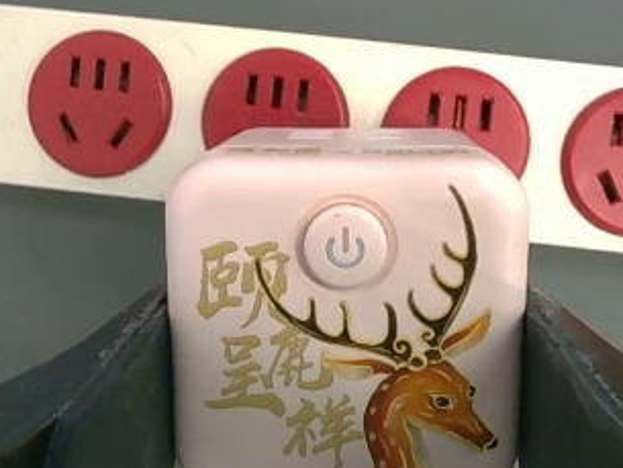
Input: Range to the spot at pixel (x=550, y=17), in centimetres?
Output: approx. 21.5 centimetres
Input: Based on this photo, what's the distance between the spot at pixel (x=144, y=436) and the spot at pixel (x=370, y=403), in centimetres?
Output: approx. 3.4 centimetres
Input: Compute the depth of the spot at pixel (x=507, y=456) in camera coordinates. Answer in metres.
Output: approx. 0.124 metres
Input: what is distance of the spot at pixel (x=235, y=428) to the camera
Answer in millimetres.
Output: approx. 125 millimetres
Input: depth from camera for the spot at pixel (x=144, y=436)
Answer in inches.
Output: approx. 4.7 inches
